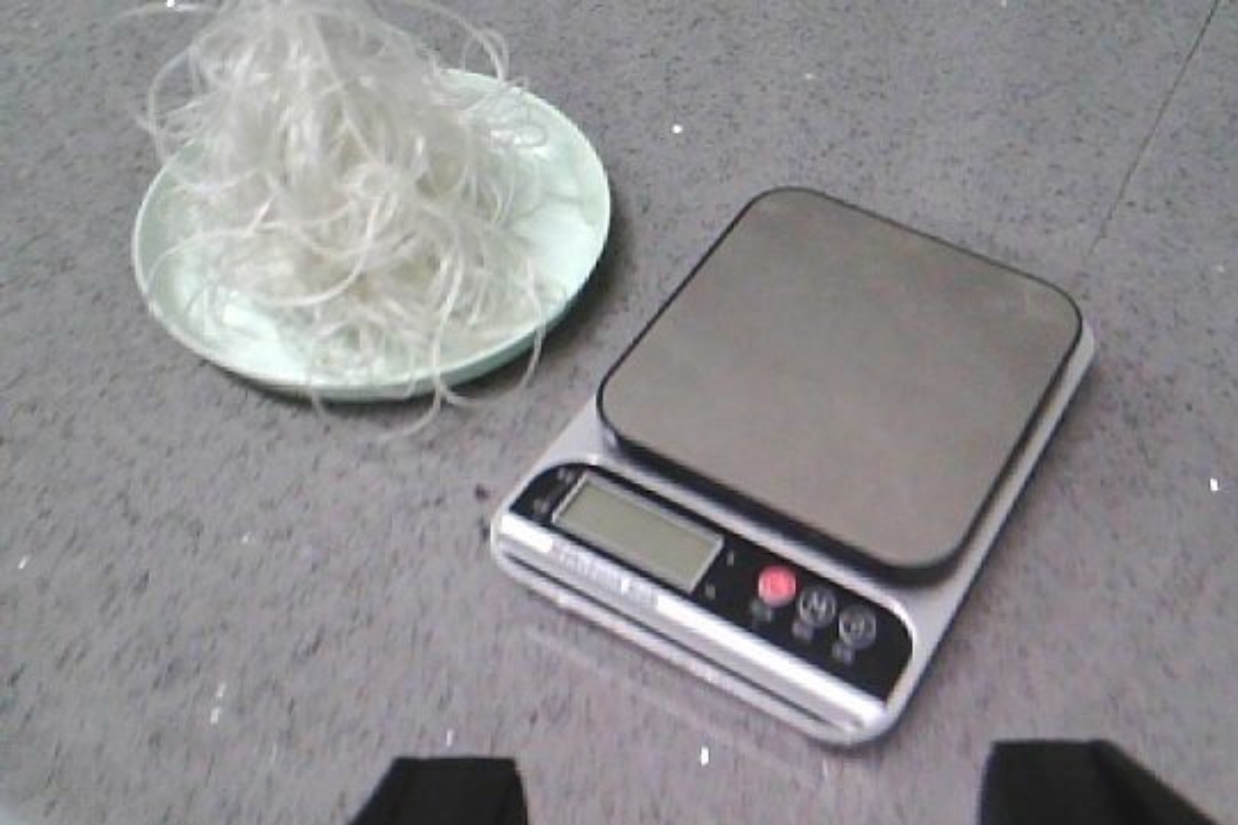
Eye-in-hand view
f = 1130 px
the scale width (real) (cm)	14.0
measured distance the plate at column 562, row 230 to the scale at column 776, row 498 (cm)	17.5
the plate distance to camera (cm)	46.7
the scale depth estimate (cm)	36.4
